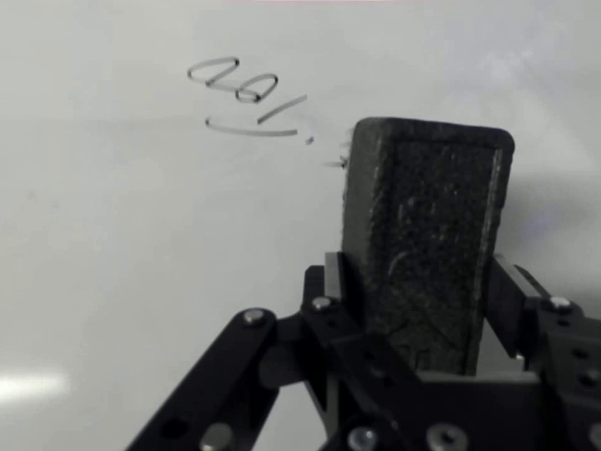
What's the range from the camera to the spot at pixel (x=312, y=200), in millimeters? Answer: ~221 millimeters.
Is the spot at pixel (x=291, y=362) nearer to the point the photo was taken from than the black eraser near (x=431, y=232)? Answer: Yep.
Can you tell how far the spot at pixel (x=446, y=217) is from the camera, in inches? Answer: ~5.6 inches.
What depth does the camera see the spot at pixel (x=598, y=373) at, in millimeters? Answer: ~89 millimeters.
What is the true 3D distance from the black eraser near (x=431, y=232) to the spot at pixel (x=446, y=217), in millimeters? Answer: ~7 millimeters.
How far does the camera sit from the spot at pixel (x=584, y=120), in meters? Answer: ~0.284 meters.
